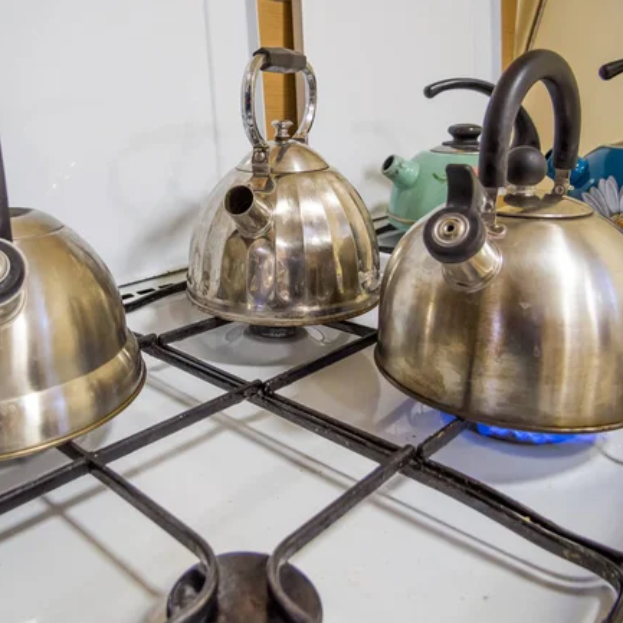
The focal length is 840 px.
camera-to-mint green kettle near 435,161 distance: 0.964 meters
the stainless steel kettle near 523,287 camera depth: 0.536 meters
